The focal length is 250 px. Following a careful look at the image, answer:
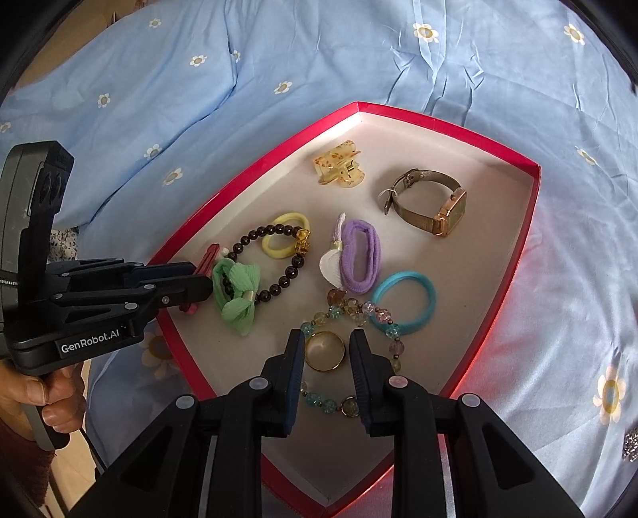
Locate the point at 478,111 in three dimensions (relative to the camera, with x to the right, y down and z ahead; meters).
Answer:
(0.211, -0.221, 0.230)

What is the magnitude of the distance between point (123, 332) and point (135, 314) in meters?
0.011

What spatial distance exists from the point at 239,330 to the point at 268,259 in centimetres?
5.5

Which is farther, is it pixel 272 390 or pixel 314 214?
pixel 314 214

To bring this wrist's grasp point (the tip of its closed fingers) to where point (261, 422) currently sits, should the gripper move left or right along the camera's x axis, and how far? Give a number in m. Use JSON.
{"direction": "left", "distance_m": 0.020}

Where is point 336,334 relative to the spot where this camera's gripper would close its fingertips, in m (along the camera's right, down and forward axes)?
(0.005, -0.003, 0.001)

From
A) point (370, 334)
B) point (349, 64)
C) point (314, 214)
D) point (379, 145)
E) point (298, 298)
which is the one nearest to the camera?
point (370, 334)

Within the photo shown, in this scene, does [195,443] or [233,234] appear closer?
[195,443]

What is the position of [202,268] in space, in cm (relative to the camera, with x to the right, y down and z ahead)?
(-9.0, -0.3, 16.6)

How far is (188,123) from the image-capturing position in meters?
0.477

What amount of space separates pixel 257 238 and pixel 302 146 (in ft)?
0.358

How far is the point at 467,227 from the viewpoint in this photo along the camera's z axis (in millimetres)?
149

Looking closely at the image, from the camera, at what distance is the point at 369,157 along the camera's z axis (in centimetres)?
21.1

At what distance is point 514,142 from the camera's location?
0.185 meters

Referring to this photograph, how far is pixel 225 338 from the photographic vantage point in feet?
0.472

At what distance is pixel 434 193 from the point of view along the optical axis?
17.2 centimetres

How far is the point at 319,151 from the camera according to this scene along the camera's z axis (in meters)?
0.230

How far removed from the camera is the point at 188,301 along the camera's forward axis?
14.2cm

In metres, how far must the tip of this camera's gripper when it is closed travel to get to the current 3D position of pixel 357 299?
0.029

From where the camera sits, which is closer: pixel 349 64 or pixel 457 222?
pixel 457 222

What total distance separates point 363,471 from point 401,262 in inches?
4.77

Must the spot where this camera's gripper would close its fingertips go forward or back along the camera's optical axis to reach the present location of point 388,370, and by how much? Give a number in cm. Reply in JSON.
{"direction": "back", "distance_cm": 4.2}

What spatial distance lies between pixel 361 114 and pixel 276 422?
0.973 feet

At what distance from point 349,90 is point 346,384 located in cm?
45.6

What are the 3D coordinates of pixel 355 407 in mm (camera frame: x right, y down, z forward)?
(16, 66, 108)

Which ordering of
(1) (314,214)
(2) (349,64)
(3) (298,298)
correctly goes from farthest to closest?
(2) (349,64), (1) (314,214), (3) (298,298)

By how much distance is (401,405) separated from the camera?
0.215 feet
